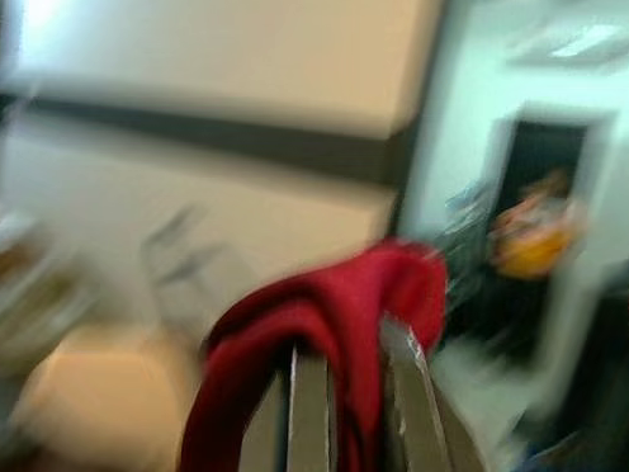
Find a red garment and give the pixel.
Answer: <316, 339>
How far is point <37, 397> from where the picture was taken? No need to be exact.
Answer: 811mm.
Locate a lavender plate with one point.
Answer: No lavender plate in view.
